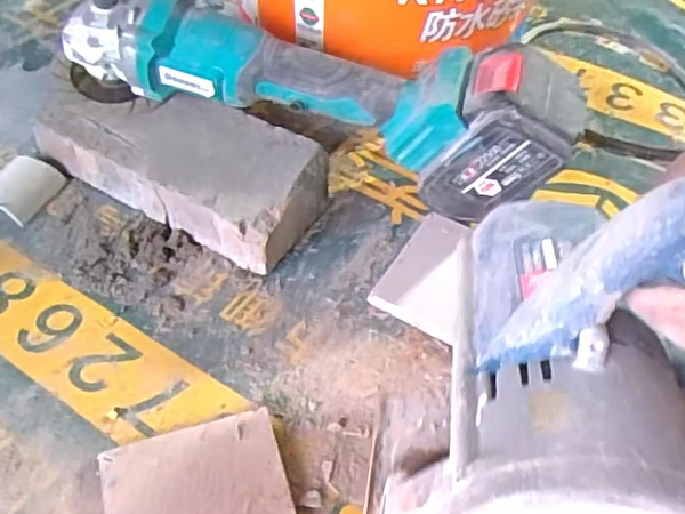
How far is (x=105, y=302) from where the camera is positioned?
464mm

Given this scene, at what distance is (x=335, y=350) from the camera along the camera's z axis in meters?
0.448

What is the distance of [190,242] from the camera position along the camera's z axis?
0.494 metres

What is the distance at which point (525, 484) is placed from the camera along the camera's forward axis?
228mm

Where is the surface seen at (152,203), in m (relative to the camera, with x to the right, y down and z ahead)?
(-0.141, -0.039, 0.499)

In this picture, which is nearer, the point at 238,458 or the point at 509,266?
the point at 509,266

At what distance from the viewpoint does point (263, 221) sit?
0.461 metres

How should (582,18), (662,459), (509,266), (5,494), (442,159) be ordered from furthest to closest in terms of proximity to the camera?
(582,18) → (442,159) → (5,494) → (509,266) → (662,459)

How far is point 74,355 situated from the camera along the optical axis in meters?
0.432

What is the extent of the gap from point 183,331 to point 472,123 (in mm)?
238

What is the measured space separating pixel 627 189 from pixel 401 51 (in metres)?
0.222

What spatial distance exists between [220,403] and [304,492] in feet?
0.253

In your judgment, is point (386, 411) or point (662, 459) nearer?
point (662, 459)

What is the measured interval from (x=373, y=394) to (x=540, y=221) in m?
0.154

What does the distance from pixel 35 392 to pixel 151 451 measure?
0.293 ft

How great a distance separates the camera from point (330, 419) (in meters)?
0.416

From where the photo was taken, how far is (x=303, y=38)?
558mm

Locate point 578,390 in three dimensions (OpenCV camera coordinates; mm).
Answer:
(89, 50, 252)

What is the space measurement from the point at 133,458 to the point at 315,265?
0.185 metres

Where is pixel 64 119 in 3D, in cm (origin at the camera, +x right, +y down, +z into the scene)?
(-21.4, -10.6, 51.6)

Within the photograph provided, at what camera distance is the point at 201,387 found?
1.393ft

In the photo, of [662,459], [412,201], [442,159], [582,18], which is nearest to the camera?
[662,459]

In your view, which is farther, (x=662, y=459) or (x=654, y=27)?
(x=654, y=27)
